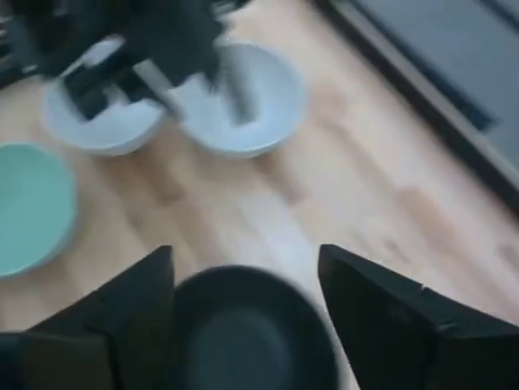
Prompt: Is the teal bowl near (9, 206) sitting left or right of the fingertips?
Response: left

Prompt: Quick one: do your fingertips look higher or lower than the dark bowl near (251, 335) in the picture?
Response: higher

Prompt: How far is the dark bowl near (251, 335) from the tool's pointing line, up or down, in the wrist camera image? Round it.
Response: 0.17 meters down

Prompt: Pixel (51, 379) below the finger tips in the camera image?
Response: yes

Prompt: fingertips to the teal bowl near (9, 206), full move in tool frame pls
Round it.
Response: 0.26 meters left / 0.10 meters down / 0.30 meters forward

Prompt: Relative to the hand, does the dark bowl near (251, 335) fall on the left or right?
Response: right

